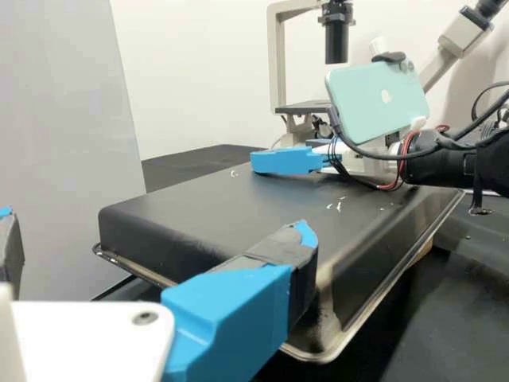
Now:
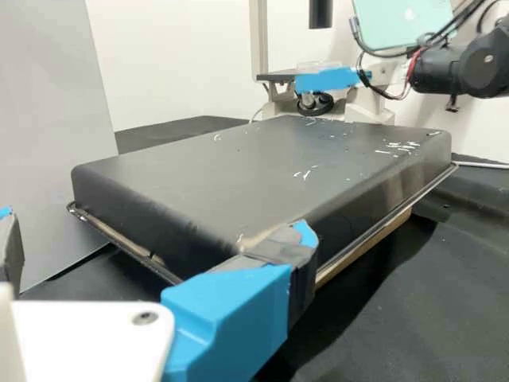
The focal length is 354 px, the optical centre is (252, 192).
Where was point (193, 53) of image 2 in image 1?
[215, 86]
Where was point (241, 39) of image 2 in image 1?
[260, 72]
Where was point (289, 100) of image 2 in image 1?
[307, 131]
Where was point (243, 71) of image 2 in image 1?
[262, 101]
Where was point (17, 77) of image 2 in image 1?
[55, 126]
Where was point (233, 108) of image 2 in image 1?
[253, 137]
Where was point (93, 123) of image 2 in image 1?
[122, 164]
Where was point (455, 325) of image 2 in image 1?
[478, 366]
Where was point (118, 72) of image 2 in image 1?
[144, 106]
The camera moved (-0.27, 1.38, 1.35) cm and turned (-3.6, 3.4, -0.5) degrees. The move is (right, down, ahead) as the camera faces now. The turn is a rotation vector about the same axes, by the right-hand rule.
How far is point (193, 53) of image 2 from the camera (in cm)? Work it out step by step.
Match in image 1: (215, 86)
Lens distortion: small
Corrected for the turn = (215, 86) rotated by (3.6, -3.4, 0.5) degrees = (194, 60)
Shift in y = 60 - 53 = 7 px, too small to triangulate
Estimated depth ≈ 122.6 cm
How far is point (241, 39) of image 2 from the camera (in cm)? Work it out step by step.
Match in image 1: (260, 72)
Lens distortion: small
Corrected for the turn = (260, 72) rotated by (3.6, -3.4, 0.5) degrees = (240, 47)
Shift in y = 47 - 39 = 8 px, too small to triangulate
Estimated depth ≈ 108.8 cm
